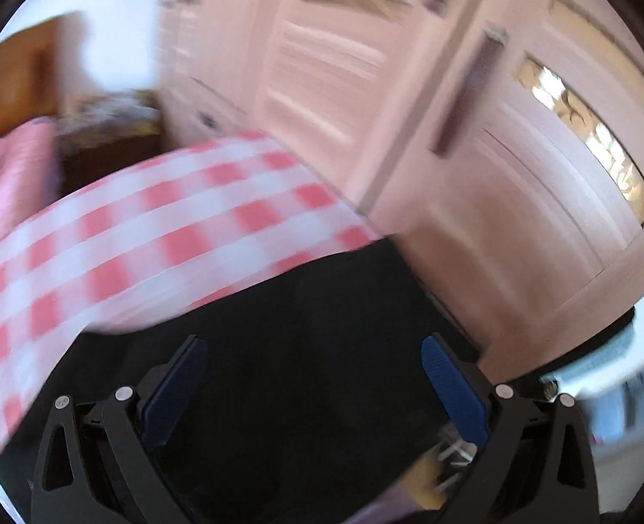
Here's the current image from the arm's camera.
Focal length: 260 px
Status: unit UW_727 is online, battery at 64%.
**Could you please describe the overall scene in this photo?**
The photo shows an indoor room, likely a bedroom, with a checked cloth and a large piece of dark fabric spread out in front of wooden cupboard doors. Part of a wooden headboard and something pink are visible at the upper left. Two gripper fingers reach in from the bottom edge.

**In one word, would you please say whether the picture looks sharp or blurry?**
Blurry

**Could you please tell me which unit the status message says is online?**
The status message says that unit UW_727 is online.

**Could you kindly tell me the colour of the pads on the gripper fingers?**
The pads on the gripper fingers are blue.

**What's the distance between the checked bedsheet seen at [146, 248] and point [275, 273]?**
About 17.3cm.

